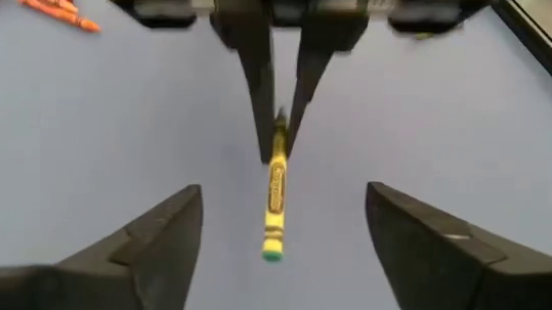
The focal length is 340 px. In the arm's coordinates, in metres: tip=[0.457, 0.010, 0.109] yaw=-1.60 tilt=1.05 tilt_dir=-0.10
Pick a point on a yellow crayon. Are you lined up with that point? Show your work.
Yellow crayon: at (274, 215)
Where the gripper would land if it went straight down: (265, 255)
Offset right in the image ≈ 0.004 m
Offset up in the image ≈ 0.018 m
Image right, in the arm's axes = (cos(yaw), sin(yaw)) = (cos(-1.60), sin(-1.60)) = (-0.029, -1.000)
Image up, in the arm's axes = (-sin(yaw), cos(yaw)) = (1.000, -0.029)
Move = offset right * image right + offset up * image up = 0.004 * (-0.029, -1.000) + 0.018 * (1.000, -0.029) = (0.018, -0.005) m
Target = tip + move = (0.457, 0.010) + (0.018, -0.005) = (0.475, 0.005) m
Distance to move = sqrt(0.018^2 + (-0.005)^2) = 0.019 m
Lined up (within 0.02 m)? 0.019 < 0.02, so yes
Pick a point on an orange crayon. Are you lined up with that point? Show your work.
Orange crayon: at (29, 0)
Where the gripper would land if it went straight down: (265, 255)
Offset right in the image ≈ -0.223 m
Offset up in the image ≈ 0.261 m
Image right, in the arm's axes = (cos(yaw), sin(yaw)) = (cos(-1.60), sin(-1.60)) = (-0.029, -1.000)
Image up, in the arm's axes = (-sin(yaw), cos(yaw)) = (1.000, -0.029)
Move = offset right * image right + offset up * image up = -0.223 * (-0.029, -1.000) + 0.261 * (1.000, -0.029) = (0.267, 0.215) m
Target = tip + move = (0.457, 0.010) + (0.267, 0.215) = (0.724, 0.225) m
Distance to move = sqrt(0.267^2 + 0.215^2) = 0.343 m
Lined up (within 0.02 m)? 0.343 >= 0.02, so no
